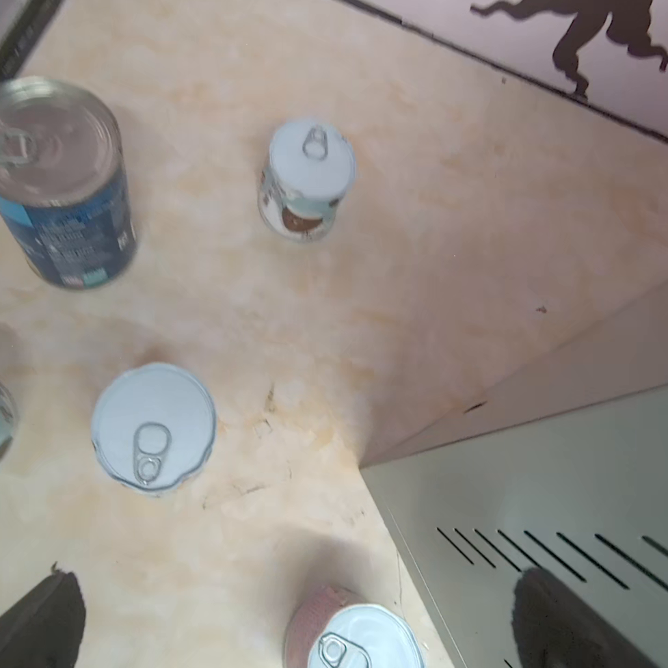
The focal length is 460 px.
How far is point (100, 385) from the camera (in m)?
0.341
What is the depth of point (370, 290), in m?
0.420
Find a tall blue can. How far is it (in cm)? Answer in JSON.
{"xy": [42, 140], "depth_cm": 27.5}
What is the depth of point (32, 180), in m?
0.266
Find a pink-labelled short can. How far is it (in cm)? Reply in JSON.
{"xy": [352, 658], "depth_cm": 26.7}
